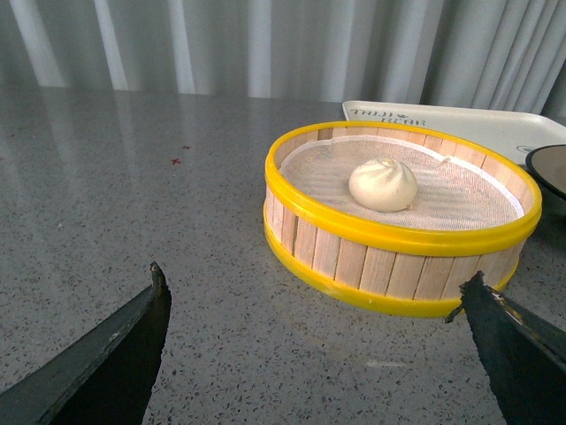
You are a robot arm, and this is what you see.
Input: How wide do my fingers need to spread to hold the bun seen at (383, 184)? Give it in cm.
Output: 5.6 centimetres, roughly.
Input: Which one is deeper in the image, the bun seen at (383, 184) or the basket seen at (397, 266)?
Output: The bun is further away.
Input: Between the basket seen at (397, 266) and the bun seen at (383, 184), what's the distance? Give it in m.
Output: It comes to 0.092 metres.
